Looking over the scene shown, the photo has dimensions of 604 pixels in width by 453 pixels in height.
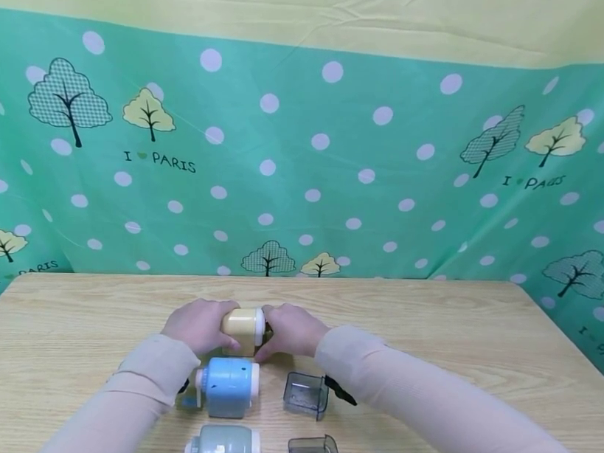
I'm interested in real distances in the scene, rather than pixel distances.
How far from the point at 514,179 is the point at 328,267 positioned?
344mm

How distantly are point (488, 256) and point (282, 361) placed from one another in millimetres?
460

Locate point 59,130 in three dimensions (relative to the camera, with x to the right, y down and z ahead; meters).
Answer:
(-0.345, -0.153, 0.453)

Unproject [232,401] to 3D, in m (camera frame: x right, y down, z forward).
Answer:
(-0.084, 0.237, 0.404)

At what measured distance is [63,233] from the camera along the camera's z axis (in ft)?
1.86

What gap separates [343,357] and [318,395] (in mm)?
152

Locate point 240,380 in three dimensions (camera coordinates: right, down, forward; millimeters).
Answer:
(-74, 207, 403)

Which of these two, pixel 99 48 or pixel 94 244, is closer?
pixel 99 48

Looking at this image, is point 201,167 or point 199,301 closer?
point 199,301

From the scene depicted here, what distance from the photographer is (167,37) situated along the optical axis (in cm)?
39.9

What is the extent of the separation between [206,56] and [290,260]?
395mm

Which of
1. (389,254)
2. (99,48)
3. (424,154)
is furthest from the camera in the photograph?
(389,254)

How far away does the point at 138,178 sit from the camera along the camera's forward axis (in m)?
0.53

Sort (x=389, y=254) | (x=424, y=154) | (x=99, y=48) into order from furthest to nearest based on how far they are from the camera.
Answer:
1. (x=389, y=254)
2. (x=424, y=154)
3. (x=99, y=48)

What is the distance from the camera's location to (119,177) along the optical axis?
51.7 cm

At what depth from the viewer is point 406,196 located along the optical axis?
1.957 ft

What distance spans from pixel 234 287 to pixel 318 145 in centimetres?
32.5

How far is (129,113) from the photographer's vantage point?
466 millimetres

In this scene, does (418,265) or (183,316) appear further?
(418,265)

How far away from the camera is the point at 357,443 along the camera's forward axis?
431mm

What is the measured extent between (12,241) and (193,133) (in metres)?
0.42

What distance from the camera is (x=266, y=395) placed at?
470mm

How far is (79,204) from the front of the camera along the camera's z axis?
1.743 feet
